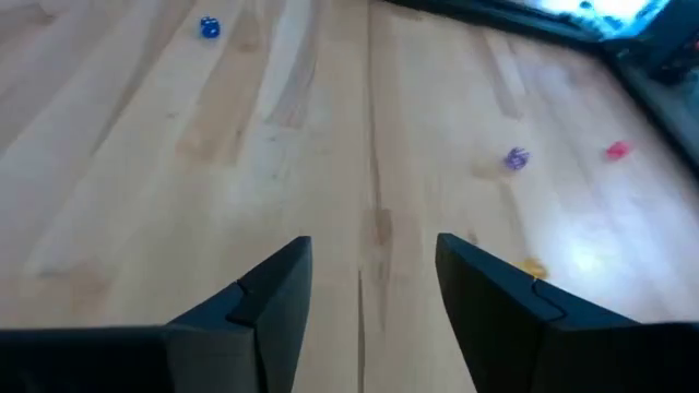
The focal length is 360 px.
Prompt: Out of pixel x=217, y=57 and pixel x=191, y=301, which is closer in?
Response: pixel x=191, y=301

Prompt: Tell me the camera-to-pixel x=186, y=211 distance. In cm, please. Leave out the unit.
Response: 21.6

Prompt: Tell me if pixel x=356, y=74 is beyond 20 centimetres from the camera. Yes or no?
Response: yes

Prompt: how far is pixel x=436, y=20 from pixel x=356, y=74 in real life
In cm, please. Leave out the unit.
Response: 20.5

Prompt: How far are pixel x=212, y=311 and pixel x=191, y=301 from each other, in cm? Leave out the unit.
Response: 14.0

